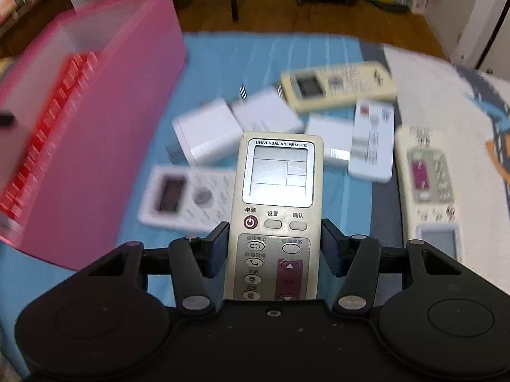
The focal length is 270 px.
Which way, right or left, should you tell someone standing in front of the camera and facing it to turn so the pink box located at [68, 221] is straight ahead?
[A] right
[B] left

A

To set a cup down right next to the pink box located at [68, 221], which side of the image should it go on, right or left?
[A] left
[B] right

A

